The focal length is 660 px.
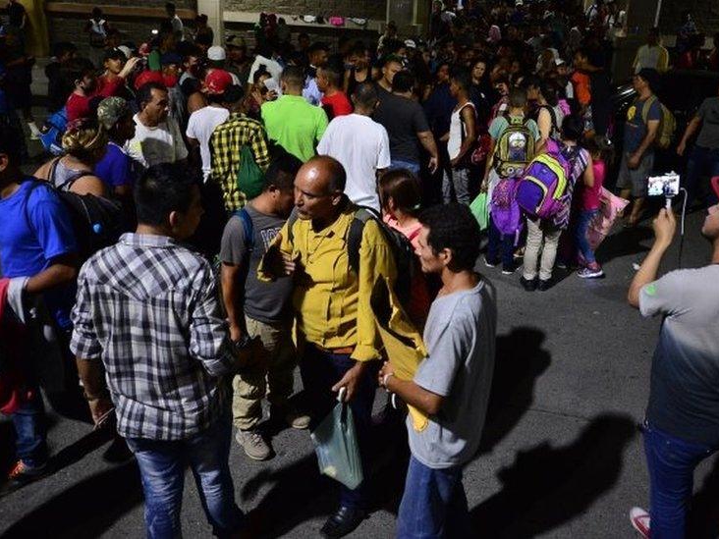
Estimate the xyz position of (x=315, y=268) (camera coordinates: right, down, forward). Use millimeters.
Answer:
(-199, -5, 3041)

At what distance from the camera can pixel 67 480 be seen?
3.69 metres

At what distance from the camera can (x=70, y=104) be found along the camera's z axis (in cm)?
681

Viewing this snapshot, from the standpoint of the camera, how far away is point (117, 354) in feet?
8.10

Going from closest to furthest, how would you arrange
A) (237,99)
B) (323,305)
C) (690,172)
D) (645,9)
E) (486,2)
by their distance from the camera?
1. (323,305)
2. (237,99)
3. (690,172)
4. (645,9)
5. (486,2)

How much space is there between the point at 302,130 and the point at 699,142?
4789 millimetres

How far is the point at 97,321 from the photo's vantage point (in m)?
2.47

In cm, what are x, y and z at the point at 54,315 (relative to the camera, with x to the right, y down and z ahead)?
(-162, 25, 358)

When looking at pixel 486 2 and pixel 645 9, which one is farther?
pixel 486 2

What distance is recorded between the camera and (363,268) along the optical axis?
2.86 m

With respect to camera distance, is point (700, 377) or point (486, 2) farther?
point (486, 2)

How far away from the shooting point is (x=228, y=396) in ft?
9.29

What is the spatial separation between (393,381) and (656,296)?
41.3 inches

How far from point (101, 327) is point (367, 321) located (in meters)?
1.08

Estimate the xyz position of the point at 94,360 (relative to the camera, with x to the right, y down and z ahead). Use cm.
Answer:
(-105, 36, 266)

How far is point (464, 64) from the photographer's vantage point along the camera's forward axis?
1007 cm

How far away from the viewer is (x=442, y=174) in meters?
7.58

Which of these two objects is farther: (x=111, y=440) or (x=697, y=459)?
(x=111, y=440)

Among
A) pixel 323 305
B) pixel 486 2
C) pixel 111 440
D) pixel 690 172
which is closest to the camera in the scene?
pixel 323 305

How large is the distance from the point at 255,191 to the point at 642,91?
16.9 feet

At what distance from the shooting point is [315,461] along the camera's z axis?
3.82 metres

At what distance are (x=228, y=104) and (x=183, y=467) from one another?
407 cm

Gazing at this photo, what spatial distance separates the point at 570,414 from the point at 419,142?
3.18 m
